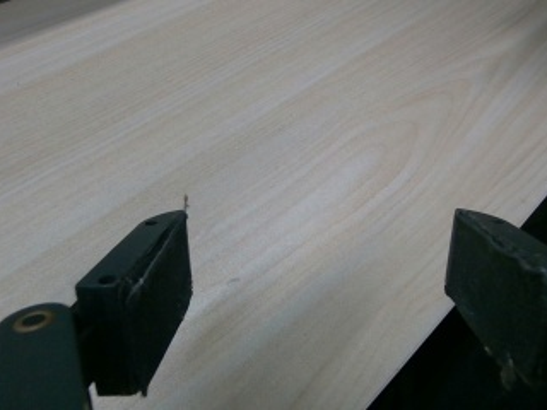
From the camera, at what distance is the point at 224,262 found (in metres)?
0.134

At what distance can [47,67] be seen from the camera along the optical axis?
0.576ft

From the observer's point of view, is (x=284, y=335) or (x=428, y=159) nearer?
(x=284, y=335)

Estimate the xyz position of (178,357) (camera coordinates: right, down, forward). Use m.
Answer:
(-0.030, 0.048, 0.118)

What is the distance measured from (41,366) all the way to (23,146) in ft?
0.433

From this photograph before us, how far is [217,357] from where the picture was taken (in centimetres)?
11.8

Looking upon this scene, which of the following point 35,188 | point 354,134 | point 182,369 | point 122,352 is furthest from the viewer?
point 354,134

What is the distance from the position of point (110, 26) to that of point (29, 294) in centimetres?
13.7

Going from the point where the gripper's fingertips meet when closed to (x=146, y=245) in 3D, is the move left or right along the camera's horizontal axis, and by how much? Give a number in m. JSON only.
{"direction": "left", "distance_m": 0.040}

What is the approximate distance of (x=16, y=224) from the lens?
137 mm

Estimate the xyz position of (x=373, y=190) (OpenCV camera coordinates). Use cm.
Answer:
(4.1, -0.6, 15.1)

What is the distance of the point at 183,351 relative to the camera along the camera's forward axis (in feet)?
0.390

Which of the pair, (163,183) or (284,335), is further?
(163,183)

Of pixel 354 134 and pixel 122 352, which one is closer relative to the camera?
pixel 122 352

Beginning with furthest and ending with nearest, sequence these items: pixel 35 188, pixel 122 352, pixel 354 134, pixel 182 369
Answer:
pixel 354 134, pixel 35 188, pixel 182 369, pixel 122 352

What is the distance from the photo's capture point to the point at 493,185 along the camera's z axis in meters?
0.155

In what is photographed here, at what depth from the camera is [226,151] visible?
157 millimetres

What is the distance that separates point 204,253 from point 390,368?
7.4 cm

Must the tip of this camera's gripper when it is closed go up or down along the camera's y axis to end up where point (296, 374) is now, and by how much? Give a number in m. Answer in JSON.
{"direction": "down", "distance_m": 0.046}

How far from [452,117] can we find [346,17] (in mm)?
83

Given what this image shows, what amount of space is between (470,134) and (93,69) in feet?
0.588

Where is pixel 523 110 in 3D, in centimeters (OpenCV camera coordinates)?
(12.4, -4.7, 17.7)

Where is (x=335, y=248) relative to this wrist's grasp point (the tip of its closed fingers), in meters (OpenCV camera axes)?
(0.008, 0.009, 0.025)

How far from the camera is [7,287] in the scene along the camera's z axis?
0.126 metres

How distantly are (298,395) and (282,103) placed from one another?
4.76 inches

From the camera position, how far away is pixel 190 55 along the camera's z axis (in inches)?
7.25

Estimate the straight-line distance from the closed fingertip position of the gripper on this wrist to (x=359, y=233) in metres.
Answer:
0.034
